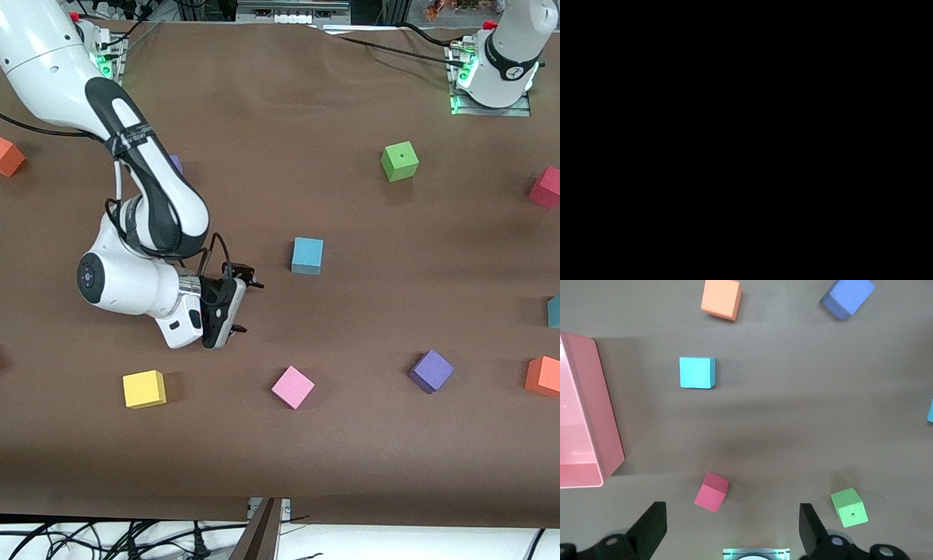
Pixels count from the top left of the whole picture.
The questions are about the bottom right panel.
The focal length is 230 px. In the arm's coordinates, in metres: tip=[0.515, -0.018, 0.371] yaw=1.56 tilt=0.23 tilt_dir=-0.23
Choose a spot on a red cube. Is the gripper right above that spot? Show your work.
Red cube: pixel (711, 490)
Spot straight below the gripper: (751, 399)
Offset right in the picture ≈ -0.094 m
Offset up in the picture ≈ -0.202 m
Picture right, in the arm's axes = (cos(yaw), sin(yaw)) = (cos(1.56), sin(1.56)) = (0.011, 1.000)
Picture up, in the arm's axes = (-sin(yaw), cos(yaw)) = (-1.000, 0.011)
Move = offset right * picture right + offset up * picture up = -0.094 * (0.011, 1.000) + (-0.202) * (-1.000, 0.011) = (0.201, -0.096) m
New position = tip + move = (0.515, -0.018) + (0.201, -0.096) = (0.716, -0.114) m
Distance to move = sqrt(0.201^2 + (-0.096)^2) = 0.223 m
Lined up (within 0.02 m)? 0.223 >= 0.02, so no
